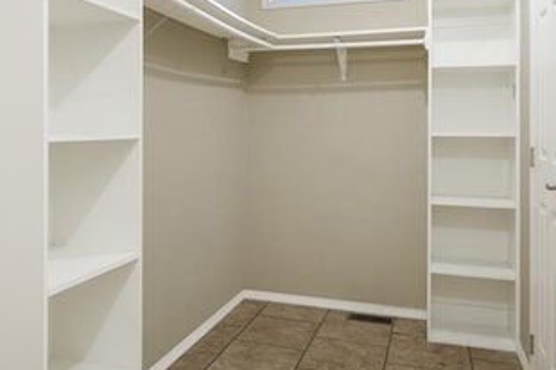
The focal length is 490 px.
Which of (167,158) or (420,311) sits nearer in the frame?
(167,158)

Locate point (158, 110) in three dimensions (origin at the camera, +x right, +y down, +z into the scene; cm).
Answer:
(-62, -39, 249)

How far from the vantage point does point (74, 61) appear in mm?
1623

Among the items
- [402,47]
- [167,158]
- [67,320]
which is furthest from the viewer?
[402,47]

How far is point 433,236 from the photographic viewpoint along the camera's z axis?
326 centimetres

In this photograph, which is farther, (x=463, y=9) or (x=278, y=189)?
(x=278, y=189)

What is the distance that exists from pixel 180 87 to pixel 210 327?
5.04 feet

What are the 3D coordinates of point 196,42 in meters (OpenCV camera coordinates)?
(-0.49, -0.85, 2.81)

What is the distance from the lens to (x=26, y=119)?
122 centimetres

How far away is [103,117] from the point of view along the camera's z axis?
1.60 m

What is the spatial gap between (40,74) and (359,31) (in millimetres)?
2469

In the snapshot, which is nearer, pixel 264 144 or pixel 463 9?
pixel 463 9

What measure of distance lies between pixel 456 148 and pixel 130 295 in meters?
2.31

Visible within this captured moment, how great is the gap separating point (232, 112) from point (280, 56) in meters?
0.57

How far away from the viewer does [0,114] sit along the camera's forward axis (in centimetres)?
124

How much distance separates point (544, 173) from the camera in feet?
7.42

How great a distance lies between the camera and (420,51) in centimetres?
330

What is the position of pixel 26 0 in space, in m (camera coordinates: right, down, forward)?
(-0.65, -0.48, 1.19)

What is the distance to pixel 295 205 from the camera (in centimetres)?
369

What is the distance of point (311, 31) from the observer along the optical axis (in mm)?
3510

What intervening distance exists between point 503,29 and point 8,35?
285 cm

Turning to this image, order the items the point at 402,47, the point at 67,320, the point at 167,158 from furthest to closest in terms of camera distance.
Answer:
1. the point at 402,47
2. the point at 167,158
3. the point at 67,320

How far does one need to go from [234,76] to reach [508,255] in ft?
6.87
